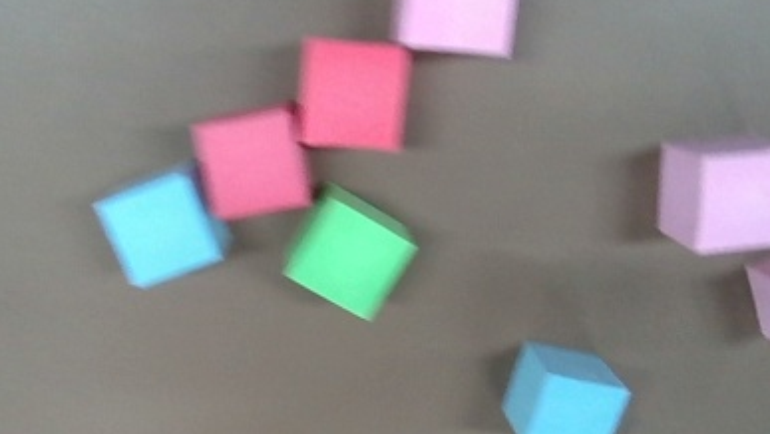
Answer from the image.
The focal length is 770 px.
Input: Which side edge of the image does the light-blue cube at 564,399 manage to be nearer to than the green block at 353,249, right or left?
Output: right
Input: To set a block down between the green block at 353,249 and the light-blue cube at 564,399 in the image, which side of the green block at 353,249 should it go on, left or right?
Output: right
